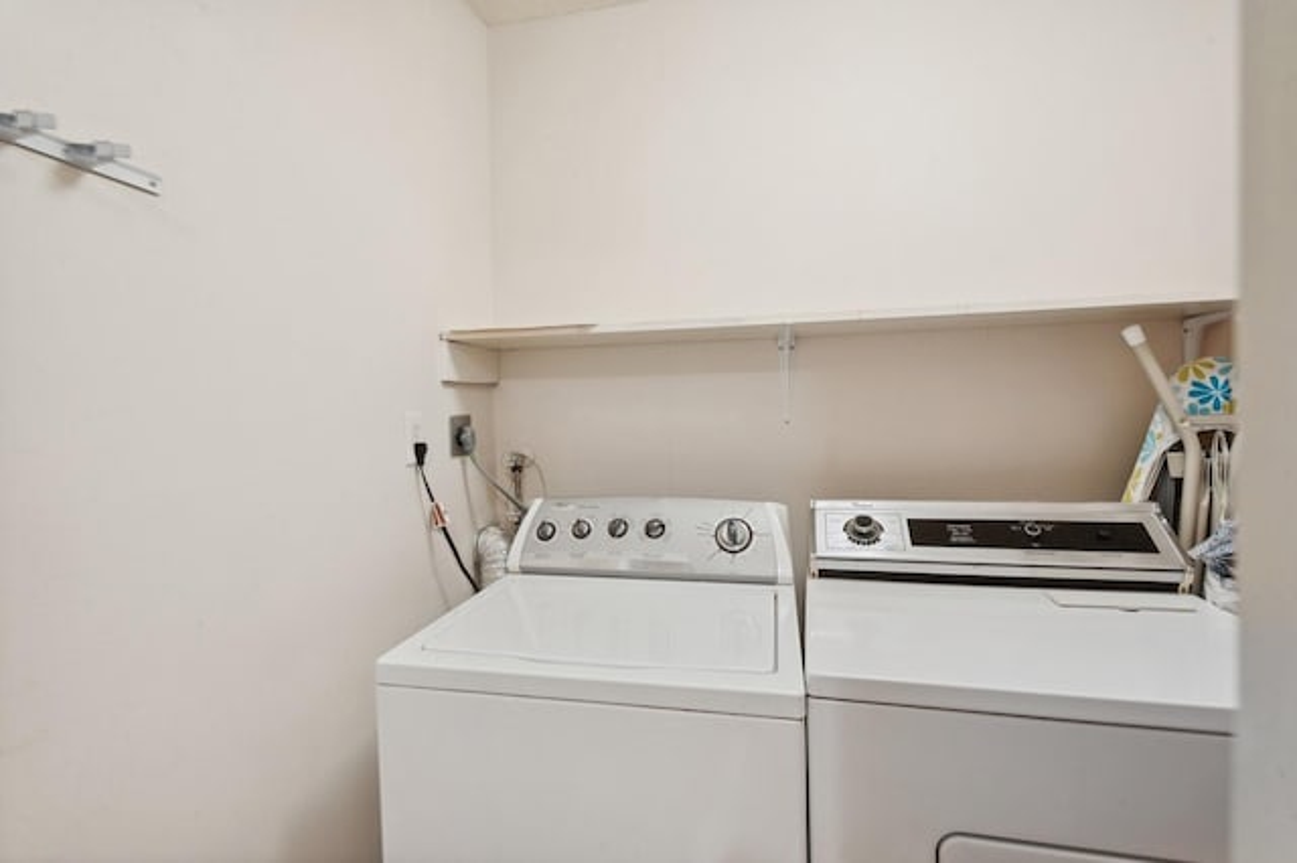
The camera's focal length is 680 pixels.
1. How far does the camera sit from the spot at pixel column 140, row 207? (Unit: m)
It's 0.90 meters away.
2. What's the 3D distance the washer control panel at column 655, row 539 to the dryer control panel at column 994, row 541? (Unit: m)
Somewhere around 0.67 meters.
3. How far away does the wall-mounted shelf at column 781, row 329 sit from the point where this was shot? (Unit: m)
It's 1.53 meters away.
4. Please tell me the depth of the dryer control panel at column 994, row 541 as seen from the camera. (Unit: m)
About 1.33 meters from the camera.
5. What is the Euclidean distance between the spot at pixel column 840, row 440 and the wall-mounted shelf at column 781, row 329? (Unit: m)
Close to 0.31 meters.
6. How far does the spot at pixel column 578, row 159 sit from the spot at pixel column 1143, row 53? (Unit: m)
1.26 meters or so.
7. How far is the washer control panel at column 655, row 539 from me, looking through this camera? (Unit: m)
Roughly 1.43 meters from the viewpoint.
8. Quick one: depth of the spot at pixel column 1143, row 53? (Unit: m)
That's 1.43 meters.
